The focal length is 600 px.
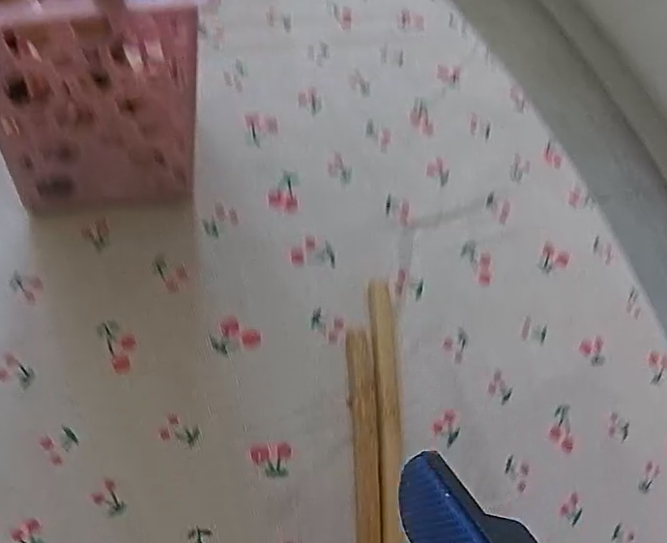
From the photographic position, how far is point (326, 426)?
0.204 m

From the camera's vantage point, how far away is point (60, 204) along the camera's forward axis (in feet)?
0.690

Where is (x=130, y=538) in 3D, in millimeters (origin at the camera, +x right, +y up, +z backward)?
(-61, -86, -170)

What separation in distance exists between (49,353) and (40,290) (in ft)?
0.083

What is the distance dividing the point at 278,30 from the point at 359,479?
0.216 meters

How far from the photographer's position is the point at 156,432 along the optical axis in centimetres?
18.8

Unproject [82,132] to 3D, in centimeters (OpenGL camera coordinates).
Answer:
(-7.9, 4.6, -17.8)

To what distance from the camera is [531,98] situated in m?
0.729

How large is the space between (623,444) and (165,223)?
0.216m

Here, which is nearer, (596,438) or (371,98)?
(596,438)

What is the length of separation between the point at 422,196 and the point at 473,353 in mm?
71

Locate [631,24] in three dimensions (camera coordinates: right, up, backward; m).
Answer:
(0.415, 0.315, -0.672)

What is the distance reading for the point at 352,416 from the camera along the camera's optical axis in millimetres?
208

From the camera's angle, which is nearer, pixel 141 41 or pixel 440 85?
pixel 141 41

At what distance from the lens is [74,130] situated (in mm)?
177

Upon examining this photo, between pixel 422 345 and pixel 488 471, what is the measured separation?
55 mm

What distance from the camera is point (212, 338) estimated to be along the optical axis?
0.680 ft

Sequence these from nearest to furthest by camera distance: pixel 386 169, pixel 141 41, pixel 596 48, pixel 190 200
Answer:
pixel 141 41 → pixel 190 200 → pixel 386 169 → pixel 596 48

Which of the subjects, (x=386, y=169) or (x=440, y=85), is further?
(x=440, y=85)

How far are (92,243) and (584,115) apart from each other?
2.368 ft

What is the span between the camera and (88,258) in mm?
209

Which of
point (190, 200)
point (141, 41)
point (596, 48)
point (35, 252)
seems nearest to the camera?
point (141, 41)

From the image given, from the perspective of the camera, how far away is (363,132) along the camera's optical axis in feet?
0.885
